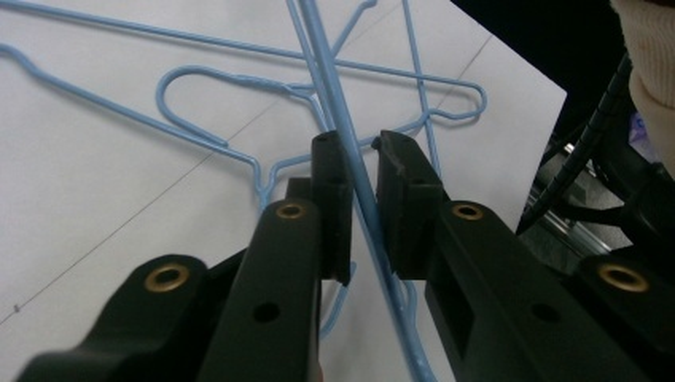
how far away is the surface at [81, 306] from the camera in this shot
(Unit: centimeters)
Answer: 15.4 cm, roughly.
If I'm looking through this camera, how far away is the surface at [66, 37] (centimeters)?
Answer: Its depth is about 20.6 cm.
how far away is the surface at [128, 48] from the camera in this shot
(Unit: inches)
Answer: Roughly 8.6 in from the viewpoint.
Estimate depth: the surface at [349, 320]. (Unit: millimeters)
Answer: Roughly 195 mm from the viewpoint.
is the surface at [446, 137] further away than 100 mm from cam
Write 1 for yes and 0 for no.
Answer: 1
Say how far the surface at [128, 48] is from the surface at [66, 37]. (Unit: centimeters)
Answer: Around 3.2 cm.
